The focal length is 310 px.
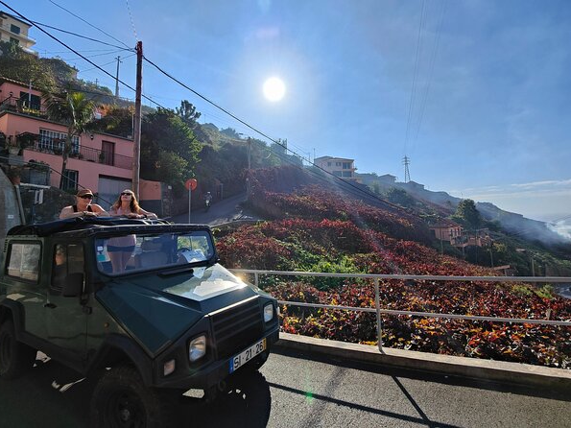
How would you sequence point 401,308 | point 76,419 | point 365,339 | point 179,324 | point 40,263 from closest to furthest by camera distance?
1. point 179,324
2. point 76,419
3. point 40,263
4. point 365,339
5. point 401,308

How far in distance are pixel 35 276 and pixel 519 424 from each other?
492 cm

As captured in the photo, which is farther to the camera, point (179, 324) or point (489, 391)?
point (489, 391)

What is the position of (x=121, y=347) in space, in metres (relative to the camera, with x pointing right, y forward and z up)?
(-1.27, 2.36, -1.03)

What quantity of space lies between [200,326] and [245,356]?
0.60 metres

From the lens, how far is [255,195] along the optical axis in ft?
86.8

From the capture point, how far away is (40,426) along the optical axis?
8.93 feet

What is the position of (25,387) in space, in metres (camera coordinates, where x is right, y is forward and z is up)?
(-2.92, 3.42, -1.94)

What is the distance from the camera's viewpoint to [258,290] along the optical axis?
345 cm

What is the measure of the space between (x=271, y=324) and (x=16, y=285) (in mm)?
3109

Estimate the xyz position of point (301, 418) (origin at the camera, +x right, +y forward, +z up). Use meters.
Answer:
(0.15, 2.81, -1.86)

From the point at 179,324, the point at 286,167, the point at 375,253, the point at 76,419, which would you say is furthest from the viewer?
the point at 286,167

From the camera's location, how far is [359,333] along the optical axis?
5201mm

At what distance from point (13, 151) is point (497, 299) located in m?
24.6

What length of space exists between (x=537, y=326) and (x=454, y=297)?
229 centimetres

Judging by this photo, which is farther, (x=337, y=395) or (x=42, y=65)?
(x=42, y=65)

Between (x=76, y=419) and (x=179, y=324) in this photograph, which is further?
(x=76, y=419)

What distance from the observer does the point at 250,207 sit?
2571 centimetres

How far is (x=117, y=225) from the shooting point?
330 centimetres

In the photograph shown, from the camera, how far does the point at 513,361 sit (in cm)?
396

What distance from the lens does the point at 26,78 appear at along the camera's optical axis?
30130 mm

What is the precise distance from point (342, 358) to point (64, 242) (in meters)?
3.56

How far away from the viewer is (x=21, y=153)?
1907 centimetres
